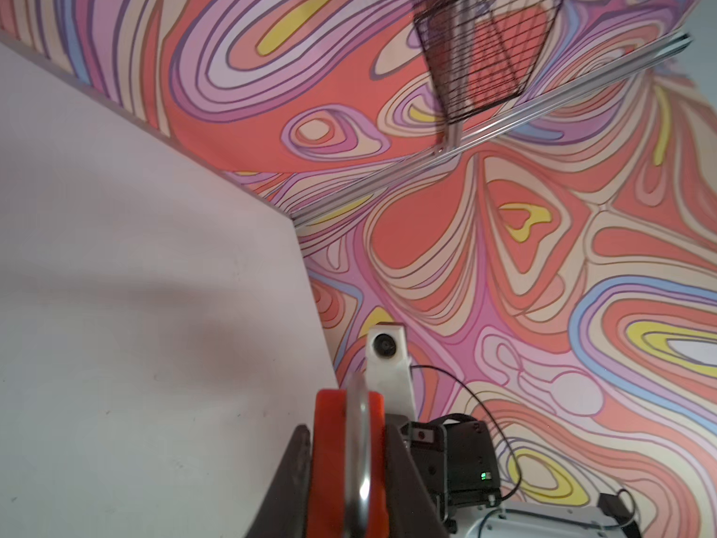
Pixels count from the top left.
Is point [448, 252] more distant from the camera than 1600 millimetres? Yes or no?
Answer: no
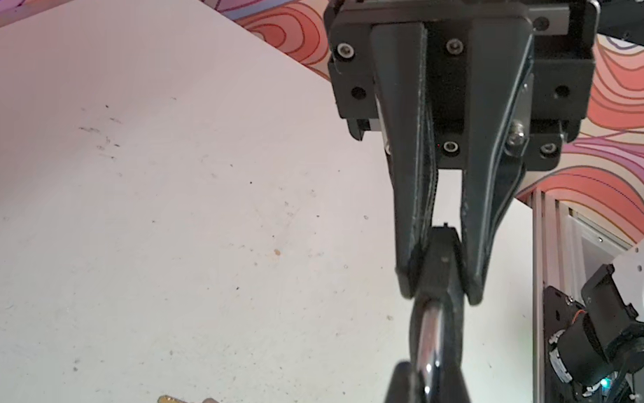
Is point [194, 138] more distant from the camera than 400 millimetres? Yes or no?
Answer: yes
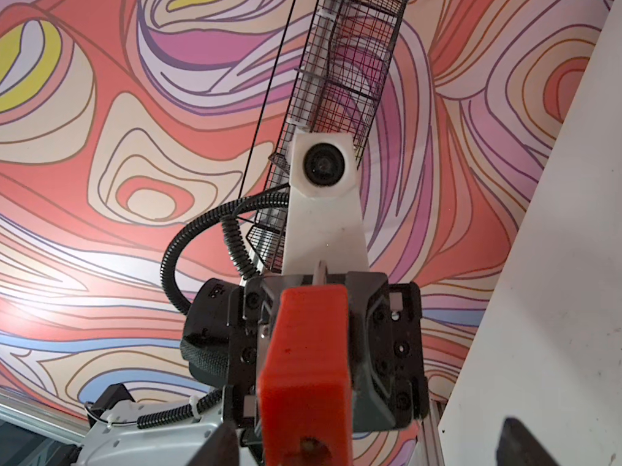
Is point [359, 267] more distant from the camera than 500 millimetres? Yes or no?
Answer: no
